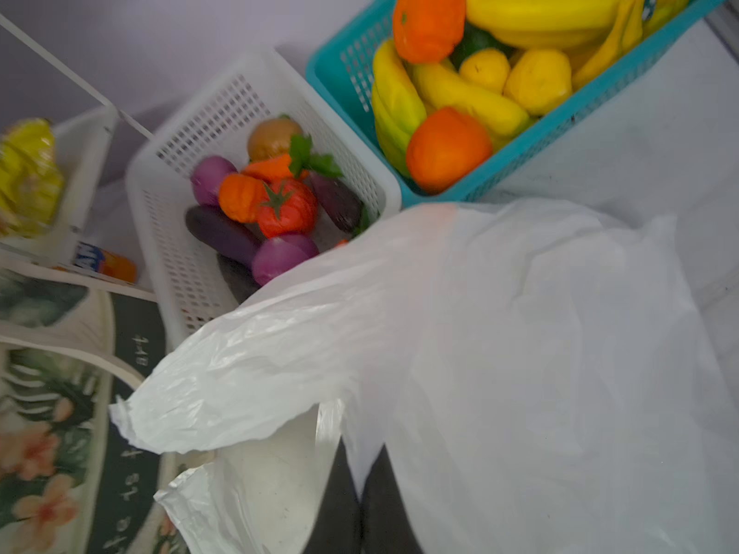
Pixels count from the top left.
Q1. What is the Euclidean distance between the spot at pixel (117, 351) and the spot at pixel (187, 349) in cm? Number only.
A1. 19.9

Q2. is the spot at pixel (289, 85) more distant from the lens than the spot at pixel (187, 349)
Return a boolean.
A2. True

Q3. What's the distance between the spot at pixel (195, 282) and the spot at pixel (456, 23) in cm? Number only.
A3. 37.8

